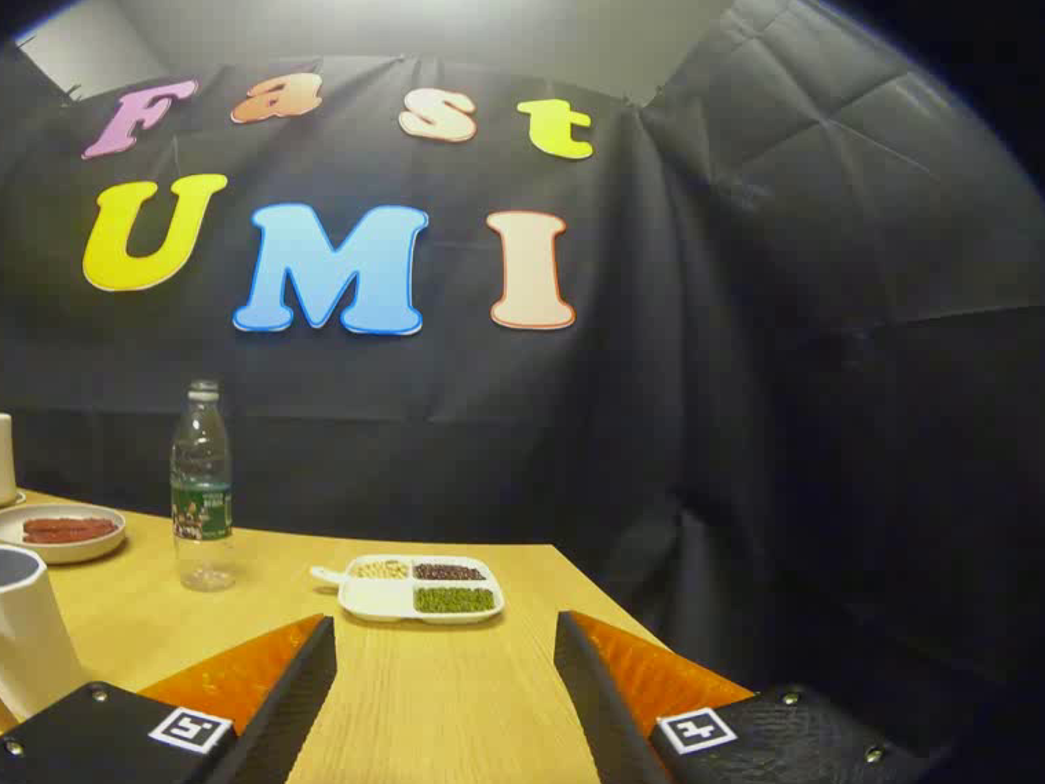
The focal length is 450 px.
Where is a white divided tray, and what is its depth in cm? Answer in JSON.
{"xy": [373, 597], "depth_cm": 36.5}
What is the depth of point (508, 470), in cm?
84.1
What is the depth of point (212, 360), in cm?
72.8
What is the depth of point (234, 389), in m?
0.738
